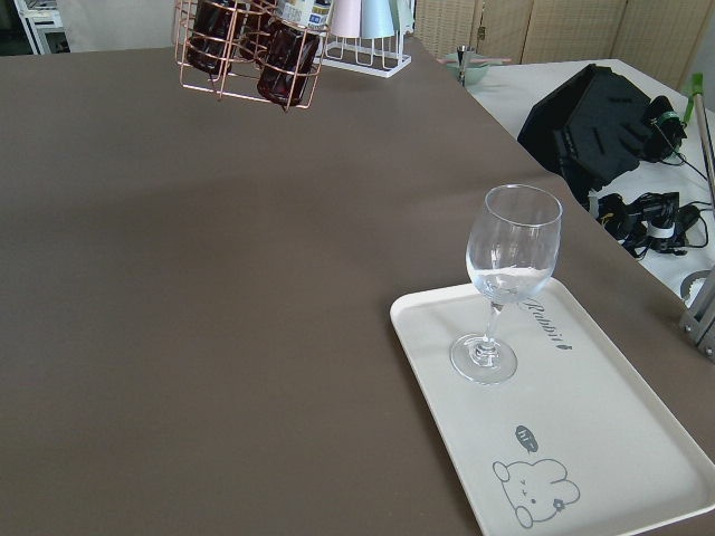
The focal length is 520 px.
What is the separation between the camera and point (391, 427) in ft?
1.609

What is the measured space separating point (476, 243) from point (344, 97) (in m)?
0.755

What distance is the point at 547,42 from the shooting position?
2191mm

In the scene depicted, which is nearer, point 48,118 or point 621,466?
point 621,466

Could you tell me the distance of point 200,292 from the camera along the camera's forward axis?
63.2 centimetres

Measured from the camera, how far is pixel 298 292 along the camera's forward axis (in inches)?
24.95

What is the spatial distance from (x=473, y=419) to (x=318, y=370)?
6.42 inches

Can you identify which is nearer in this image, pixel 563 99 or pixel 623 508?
pixel 623 508

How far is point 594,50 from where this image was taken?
223.4cm

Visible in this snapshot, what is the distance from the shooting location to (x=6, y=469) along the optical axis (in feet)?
1.486

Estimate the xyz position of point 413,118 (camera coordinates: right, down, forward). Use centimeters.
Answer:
(10.9, -29.3, 102.6)

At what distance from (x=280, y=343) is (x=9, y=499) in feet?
0.897

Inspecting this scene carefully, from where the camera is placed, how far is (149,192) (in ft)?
2.645

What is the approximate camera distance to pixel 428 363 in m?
0.550

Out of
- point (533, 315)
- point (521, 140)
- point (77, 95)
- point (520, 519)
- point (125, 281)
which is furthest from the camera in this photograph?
point (77, 95)

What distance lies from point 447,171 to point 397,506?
1.899 ft

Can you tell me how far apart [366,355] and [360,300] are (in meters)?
0.086

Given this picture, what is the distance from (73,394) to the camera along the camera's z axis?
1.688 ft

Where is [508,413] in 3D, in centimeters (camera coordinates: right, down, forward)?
(14.6, 14.4, 50.3)

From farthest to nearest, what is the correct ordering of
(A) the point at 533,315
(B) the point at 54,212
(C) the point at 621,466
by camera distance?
(B) the point at 54,212 → (A) the point at 533,315 → (C) the point at 621,466

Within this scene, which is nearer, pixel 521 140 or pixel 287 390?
pixel 287 390

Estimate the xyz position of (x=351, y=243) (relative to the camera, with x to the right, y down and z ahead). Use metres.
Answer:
(-0.010, -0.031, 0.711)

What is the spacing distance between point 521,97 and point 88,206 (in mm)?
1095
